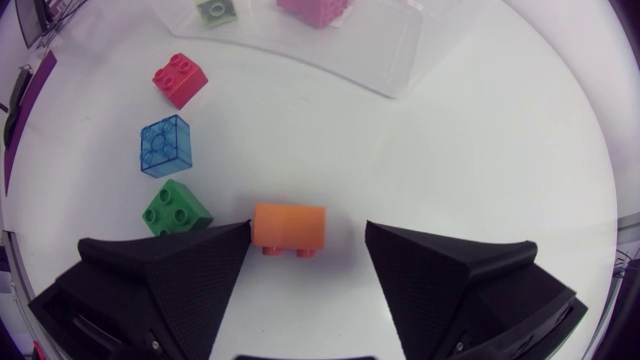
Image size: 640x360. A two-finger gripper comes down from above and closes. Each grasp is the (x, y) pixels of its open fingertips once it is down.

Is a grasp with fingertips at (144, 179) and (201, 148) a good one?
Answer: Yes

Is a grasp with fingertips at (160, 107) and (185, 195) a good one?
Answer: No

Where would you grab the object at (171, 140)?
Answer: [[135, 197], [211, 103]]

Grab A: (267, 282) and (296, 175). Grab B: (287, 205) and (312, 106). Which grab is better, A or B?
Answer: A

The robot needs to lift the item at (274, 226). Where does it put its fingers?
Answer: [[291, 272], [294, 188]]

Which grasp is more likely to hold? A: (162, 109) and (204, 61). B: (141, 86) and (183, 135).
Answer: A

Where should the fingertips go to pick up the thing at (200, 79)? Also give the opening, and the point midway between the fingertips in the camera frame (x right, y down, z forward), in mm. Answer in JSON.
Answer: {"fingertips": [[160, 65], [209, 106]], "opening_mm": 79, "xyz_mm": [-100, -66, 146]}

